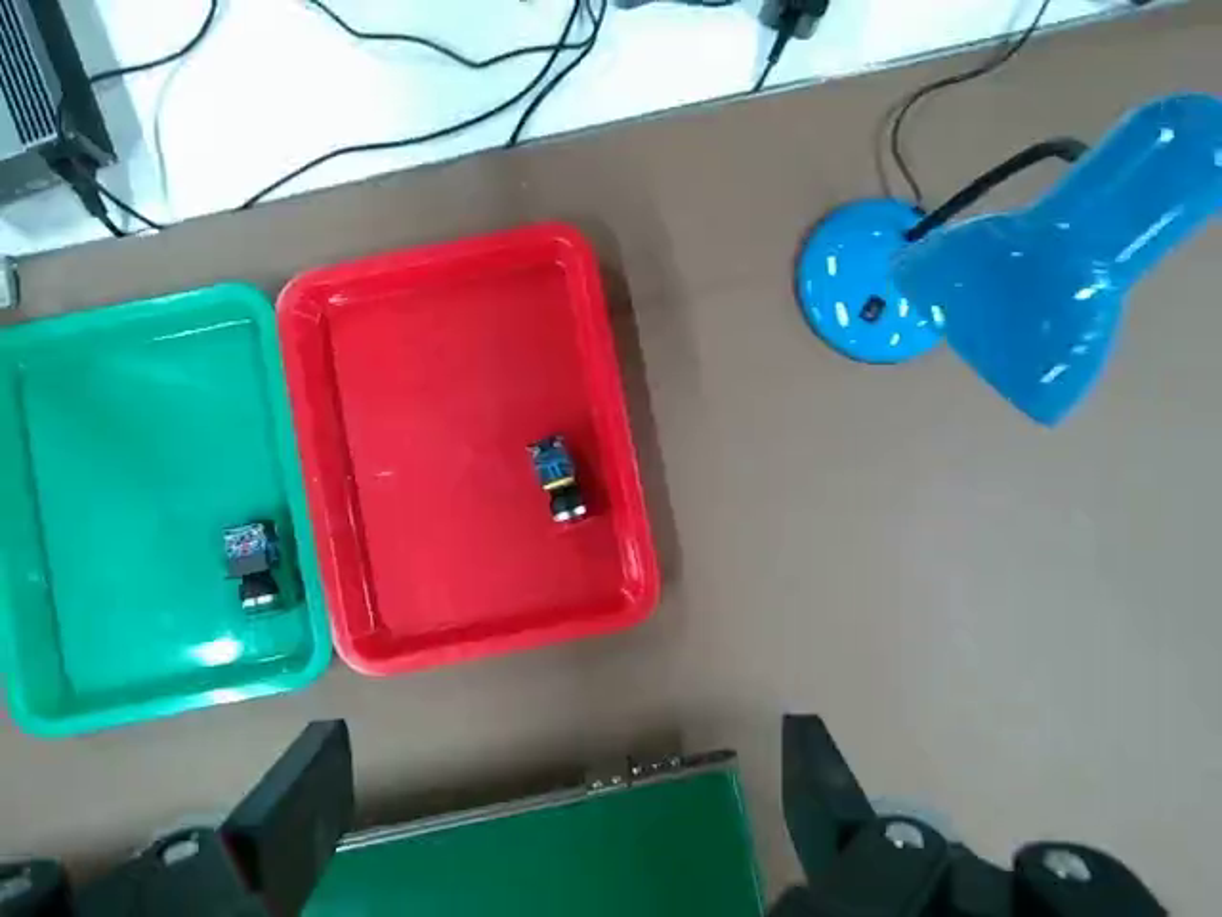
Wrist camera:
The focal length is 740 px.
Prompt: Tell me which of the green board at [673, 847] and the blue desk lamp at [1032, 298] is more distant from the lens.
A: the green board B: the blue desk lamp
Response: A: the green board

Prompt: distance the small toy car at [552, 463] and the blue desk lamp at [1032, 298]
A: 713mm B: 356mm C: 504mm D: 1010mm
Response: B: 356mm

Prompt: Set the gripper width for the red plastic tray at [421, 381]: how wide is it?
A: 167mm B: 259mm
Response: B: 259mm

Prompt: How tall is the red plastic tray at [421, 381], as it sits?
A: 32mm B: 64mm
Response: A: 32mm

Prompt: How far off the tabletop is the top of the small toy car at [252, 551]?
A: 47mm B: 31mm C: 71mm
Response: B: 31mm

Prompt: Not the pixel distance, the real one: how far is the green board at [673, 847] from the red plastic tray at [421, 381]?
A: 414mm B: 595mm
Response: A: 414mm

